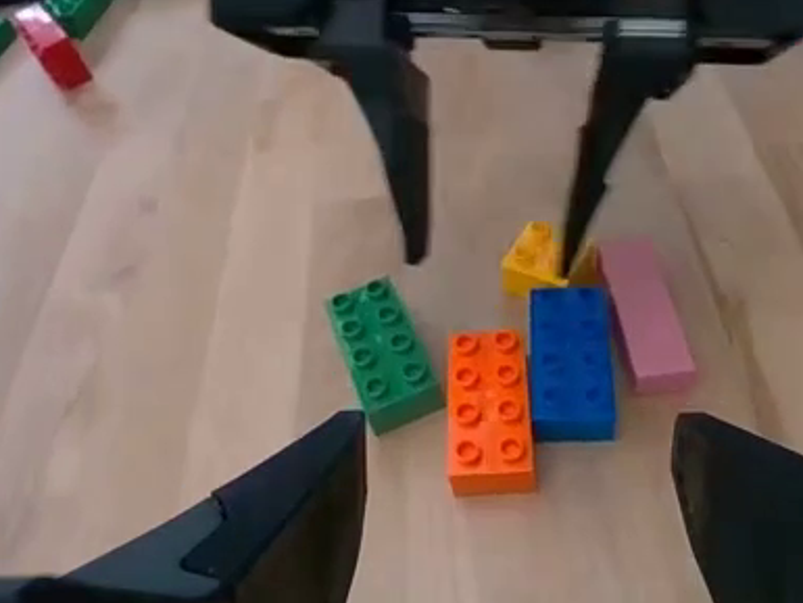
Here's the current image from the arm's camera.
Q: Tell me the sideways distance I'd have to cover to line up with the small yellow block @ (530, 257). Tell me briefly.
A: Approximately 2.1 cm to the right.
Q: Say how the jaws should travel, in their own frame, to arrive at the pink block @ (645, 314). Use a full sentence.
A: You'd move 6.8 cm to the right, 3.3 cm down and 17.5 cm forward.
